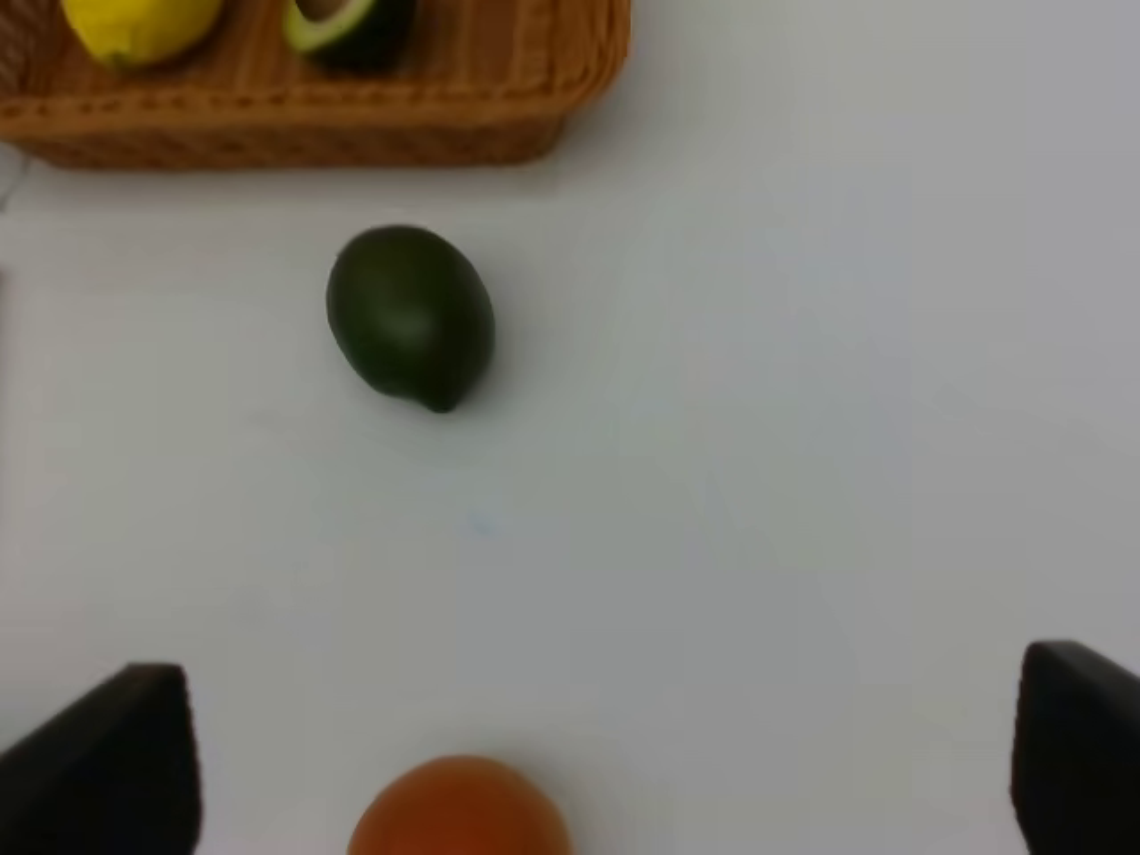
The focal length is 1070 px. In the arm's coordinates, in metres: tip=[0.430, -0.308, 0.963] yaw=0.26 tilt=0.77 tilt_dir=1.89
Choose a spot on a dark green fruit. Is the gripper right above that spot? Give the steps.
Dark green fruit: at (412, 316)
Going straight down, the gripper lands at: (627, 813)
Error right in the image ≈ -0.072 m
Error up in the image ≈ 0.167 m
Image right, in the arm's axes = (cos(yaw), sin(yaw)) = (cos(0.26), sin(0.26)) = (0.966, 0.257)
Image up, in the arm's axes = (-sin(yaw), cos(yaw)) = (-0.257, 0.966)
Move = error right * image right + error up * image up = -0.072 * (0.966, 0.257) + 0.167 * (-0.257, 0.966) = (-0.112, 0.143) m
Goal = tip + move = (0.430, -0.308) + (-0.112, 0.143) = (0.318, -0.165) m
Distance to move = sqrt((-0.112)^2 + 0.143^2) = 0.182 m
Lined up (within 0.02 m)? 0.182 >= 0.02, so no
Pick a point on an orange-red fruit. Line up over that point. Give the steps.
Orange-red fruit: at (460, 814)
Going straight down, the gripper lands at: (627, 813)
Error right in the image ≈ -0.047 m
Error up in the image ≈ -0.003 m
Image right, in the arm's axes = (cos(yaw), sin(yaw)) = (cos(0.26), sin(0.26)) = (0.966, 0.257)
Image up, in the arm's axes = (-sin(yaw), cos(yaw)) = (-0.257, 0.966)
Move = error right * image right + error up * image up = -0.047 * (0.966, 0.257) + (-0.003) * (-0.257, 0.966) = (-0.045, -0.015) m
Goal = tip + move = (0.430, -0.308) + (-0.045, -0.015) = (0.385, -0.323) m
Distance to move = sqrt((-0.045)^2 + (-0.015)^2) = 0.047 m
Lined up before moving (within 0.02 m)? 0.047 >= 0.02, so no
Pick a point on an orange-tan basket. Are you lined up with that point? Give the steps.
Orange-tan basket: at (323, 130)
Going straight down, the gripper lands at: (627, 813)
Error right in the image ≈ -0.119 m
Error up in the image ≈ 0.269 m
Image right, in the arm's axes = (cos(yaw), sin(yaw)) = (cos(0.26), sin(0.26)) = (0.966, 0.257)
Image up, in the arm's axes = (-sin(yaw), cos(yaw)) = (-0.257, 0.966)
Move = error right * image right + error up * image up = -0.119 * (0.966, 0.257) + 0.269 * (-0.257, 0.966) = (-0.184, 0.229) m
Goal = tip + move = (0.430, -0.308) + (-0.184, 0.229) = (0.246, -0.079) m
Distance to move = sqrt((-0.184)^2 + 0.229^2) = 0.294 m
Lined up (within 0.02 m)? 0.294 >= 0.02, so no
